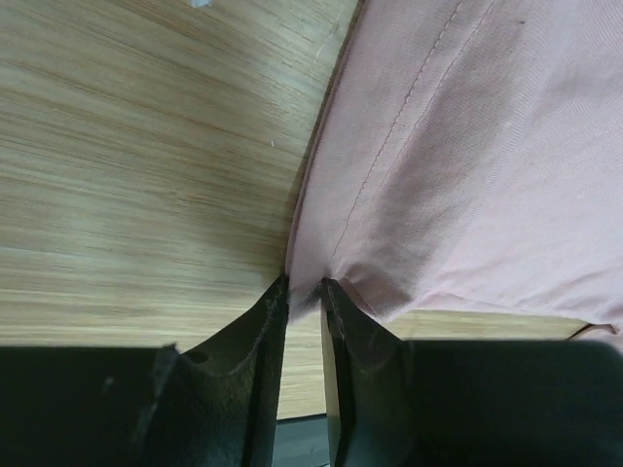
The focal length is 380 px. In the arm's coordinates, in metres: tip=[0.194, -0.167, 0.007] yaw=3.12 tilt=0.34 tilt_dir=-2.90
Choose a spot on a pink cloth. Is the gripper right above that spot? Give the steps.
Pink cloth: at (463, 192)
Spot straight below the gripper: (303, 281)
Gap right in the image: about 0.063 m
Gap up in the image: about 0.029 m
Image right, in the arm's axes = (cos(yaw), sin(yaw)) = (cos(3.12), sin(3.12)) = (-1.000, 0.022)
Image up, in the arm's axes = (-sin(yaw), cos(yaw)) = (-0.022, -1.000)
Move = gap right * image right + gap up * image up = 0.063 * (-1.000, 0.022) + 0.029 * (-0.022, -1.000) = (-0.064, -0.028) m
Goal = tip + move = (0.194, -0.167) + (-0.064, -0.028) = (0.130, -0.195) m
Distance to move = sqrt((-0.064)^2 + (-0.028)^2) = 0.070 m
Lined up (within 0.02 m)? 0.070 >= 0.02, so no
